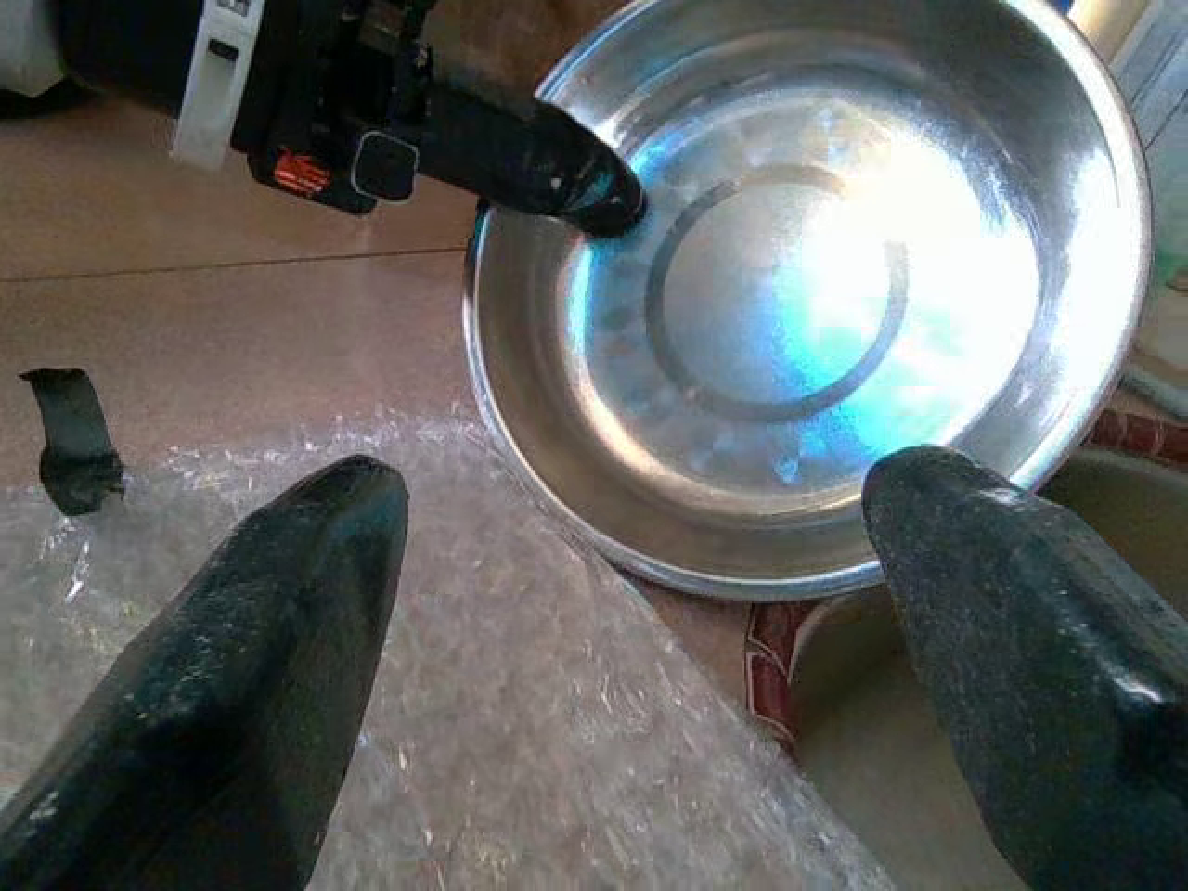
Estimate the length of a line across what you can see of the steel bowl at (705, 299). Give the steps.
Physical size ~ 16.5 cm
Endpoints: (466, 299), (1140, 299)
Apparent size = 1140 - 466 = 674 px
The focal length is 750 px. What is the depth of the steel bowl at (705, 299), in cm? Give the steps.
Distance from the camera = focal length * physical size / apparent size = 750 * 16.5 / 674 = 18.4 cm
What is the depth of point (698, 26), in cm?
21.1
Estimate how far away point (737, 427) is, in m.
0.218
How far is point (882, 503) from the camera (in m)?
0.097
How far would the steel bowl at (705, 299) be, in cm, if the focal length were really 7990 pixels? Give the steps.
Distance from the camera = focal length * physical size / apparent size = 7990 * 16.5 / 674 = 195.6 cm
